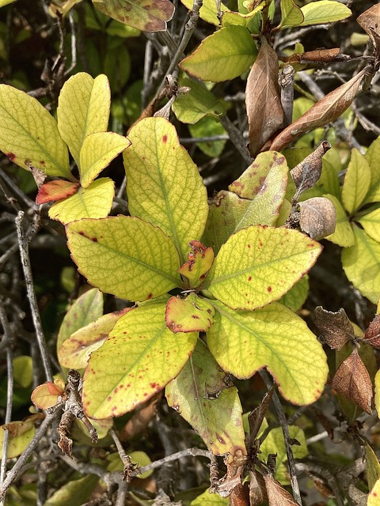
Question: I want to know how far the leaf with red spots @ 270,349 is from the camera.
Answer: The estimated depth of the leaf with red spots @ 270,349 from the camera is 27.7 centimetres.

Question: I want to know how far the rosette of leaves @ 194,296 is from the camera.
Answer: The estimated depth of the rosette of leaves @ 194,296 from the camera is 29.9 centimetres.

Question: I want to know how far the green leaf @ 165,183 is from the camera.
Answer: The estimated depth of the green leaf @ 165,183 from the camera is 29.8 centimetres.

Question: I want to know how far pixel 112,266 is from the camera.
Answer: The estimated depth of pixel 112,266 from the camera is 27.9 centimetres.

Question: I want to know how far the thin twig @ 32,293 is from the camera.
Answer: The estimated depth of the thin twig @ 32,293 from the camera is 34.1 centimetres.

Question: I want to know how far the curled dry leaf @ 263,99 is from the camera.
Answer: The estimated depth of the curled dry leaf @ 263,99 from the camera is 32.4 centimetres.

